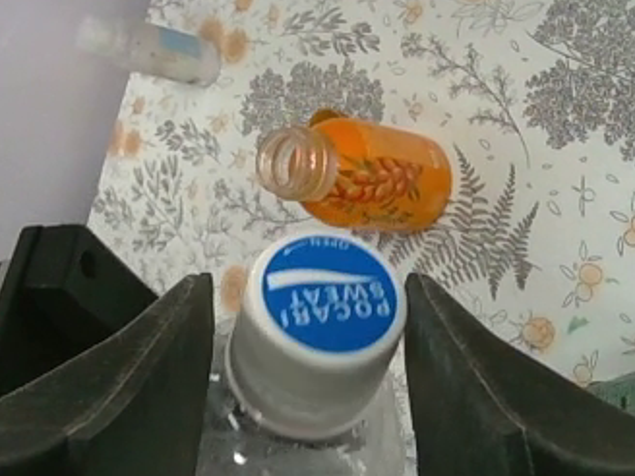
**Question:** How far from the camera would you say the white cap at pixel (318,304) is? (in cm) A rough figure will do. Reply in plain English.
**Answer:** Along the camera's viewing axis, the white cap at pixel (318,304) is 13 centimeters out.

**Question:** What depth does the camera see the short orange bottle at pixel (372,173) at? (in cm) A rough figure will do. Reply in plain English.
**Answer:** From the lens, the short orange bottle at pixel (372,173) is about 41 centimeters away.

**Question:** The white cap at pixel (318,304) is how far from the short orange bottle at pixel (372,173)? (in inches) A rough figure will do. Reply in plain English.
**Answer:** The distance separating the short orange bottle at pixel (372,173) and the white cap at pixel (318,304) is roughly 11 inches.

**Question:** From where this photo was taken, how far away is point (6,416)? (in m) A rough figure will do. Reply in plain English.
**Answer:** In this image, the depth of point (6,416) is roughly 0.08 meters.

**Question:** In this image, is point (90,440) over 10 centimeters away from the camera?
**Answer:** No.

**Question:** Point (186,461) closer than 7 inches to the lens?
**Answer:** Yes.

